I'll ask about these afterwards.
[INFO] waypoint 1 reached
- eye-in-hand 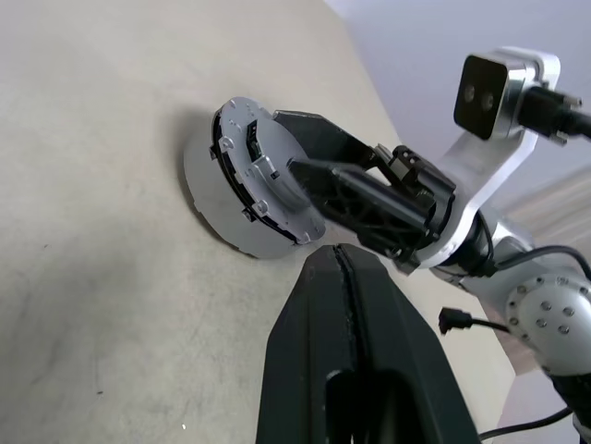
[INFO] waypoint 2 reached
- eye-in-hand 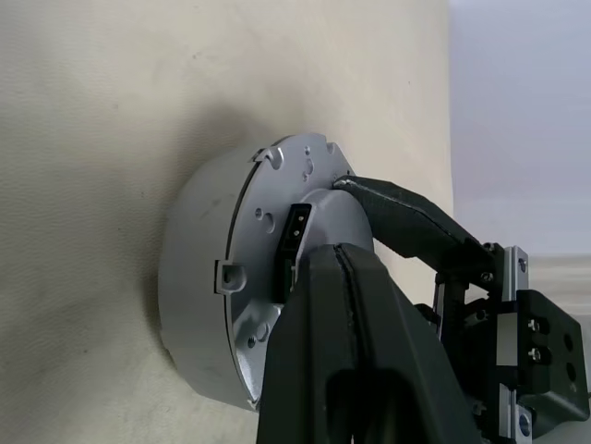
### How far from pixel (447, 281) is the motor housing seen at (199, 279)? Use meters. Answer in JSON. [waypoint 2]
{"value_m": 0.112}

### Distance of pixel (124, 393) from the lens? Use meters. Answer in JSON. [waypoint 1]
{"value_m": 0.136}

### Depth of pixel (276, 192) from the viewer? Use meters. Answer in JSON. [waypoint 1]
{"value_m": 0.198}

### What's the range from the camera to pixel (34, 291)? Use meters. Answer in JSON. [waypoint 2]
{"value_m": 0.084}

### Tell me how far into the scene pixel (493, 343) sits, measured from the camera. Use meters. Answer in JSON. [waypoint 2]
{"value_m": 0.131}

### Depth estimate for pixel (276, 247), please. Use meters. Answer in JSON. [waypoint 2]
{"value_m": 0.103}

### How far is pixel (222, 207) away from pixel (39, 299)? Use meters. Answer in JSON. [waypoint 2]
{"value_m": 0.047}

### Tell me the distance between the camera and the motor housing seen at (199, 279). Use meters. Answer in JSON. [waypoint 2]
{"value_m": 0.094}

